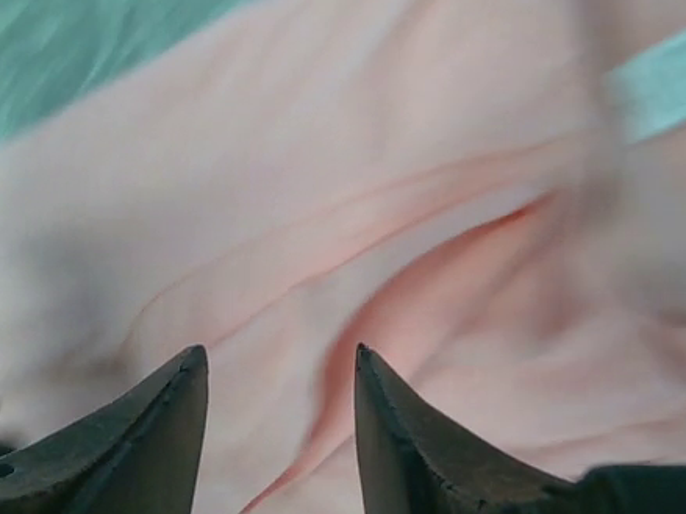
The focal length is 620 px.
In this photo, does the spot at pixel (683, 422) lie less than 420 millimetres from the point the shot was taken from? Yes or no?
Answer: Yes
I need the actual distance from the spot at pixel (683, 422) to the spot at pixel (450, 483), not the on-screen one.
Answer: 179 millimetres
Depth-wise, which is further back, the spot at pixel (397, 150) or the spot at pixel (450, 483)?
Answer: The spot at pixel (397, 150)
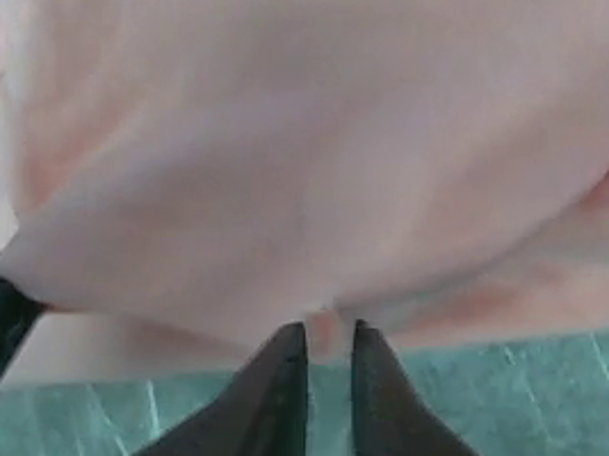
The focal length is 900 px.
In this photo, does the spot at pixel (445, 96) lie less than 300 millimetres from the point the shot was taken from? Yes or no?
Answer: Yes
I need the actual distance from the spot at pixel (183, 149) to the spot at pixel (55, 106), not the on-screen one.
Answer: 57 millimetres
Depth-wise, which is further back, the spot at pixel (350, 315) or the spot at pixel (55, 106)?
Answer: The spot at pixel (55, 106)
